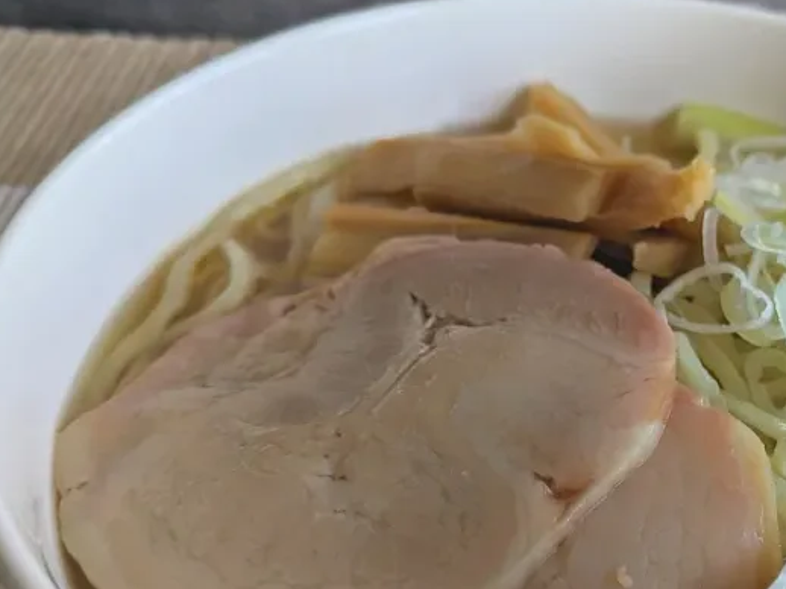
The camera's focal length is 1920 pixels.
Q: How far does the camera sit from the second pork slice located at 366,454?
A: ~0.267 metres
